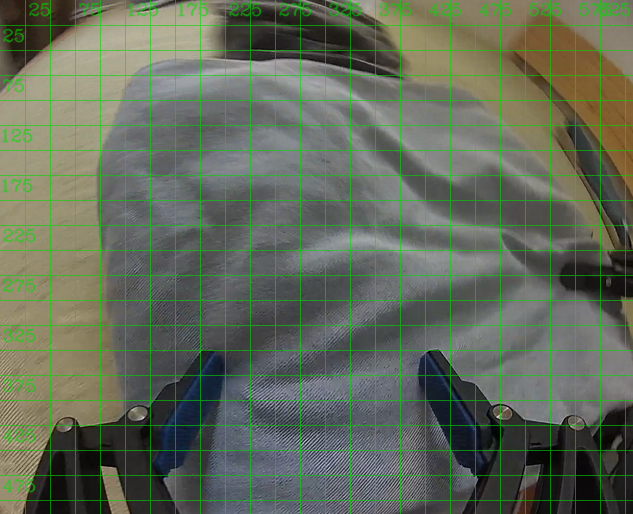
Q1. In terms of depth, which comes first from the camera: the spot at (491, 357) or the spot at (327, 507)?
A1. The spot at (327, 507).

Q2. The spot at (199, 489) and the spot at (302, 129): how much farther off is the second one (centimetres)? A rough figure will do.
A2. 7cm.

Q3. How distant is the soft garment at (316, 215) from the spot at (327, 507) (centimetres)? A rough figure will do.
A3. 12cm.

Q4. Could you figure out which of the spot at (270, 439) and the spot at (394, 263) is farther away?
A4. The spot at (394, 263).

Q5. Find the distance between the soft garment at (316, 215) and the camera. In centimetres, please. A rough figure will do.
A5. 13cm.

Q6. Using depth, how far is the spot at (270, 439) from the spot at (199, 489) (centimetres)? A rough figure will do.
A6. 4cm.

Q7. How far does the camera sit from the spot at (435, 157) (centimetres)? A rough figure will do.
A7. 17cm.

